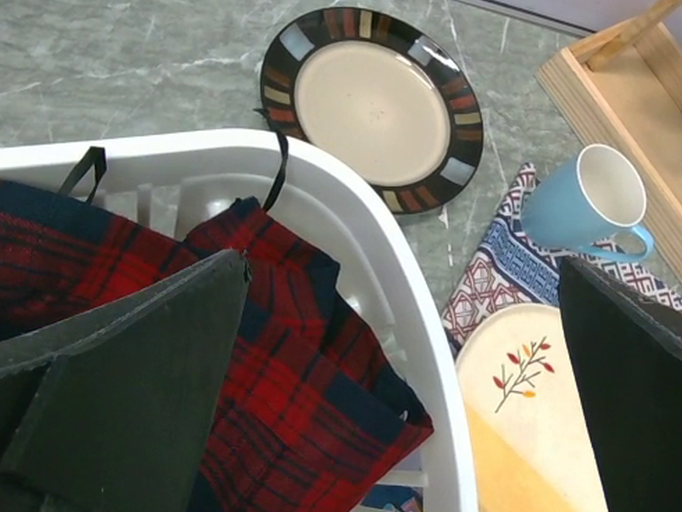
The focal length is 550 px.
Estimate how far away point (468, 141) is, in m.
0.555
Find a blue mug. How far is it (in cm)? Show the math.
Location: (585, 205)
Edge pixels: (535, 190), (646, 208)
Span in pixels = sqrt((646 - 535)**2 + (208 - 190)**2) = 112 px
Physical span ~ 10.4 cm
Depth = focal length * physical span / span in pixels = 550 * 10.4 / 112 = 51.1 cm
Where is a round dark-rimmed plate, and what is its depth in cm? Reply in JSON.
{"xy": [372, 107], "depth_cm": 53.1}
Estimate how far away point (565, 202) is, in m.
0.499
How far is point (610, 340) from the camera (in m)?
0.107
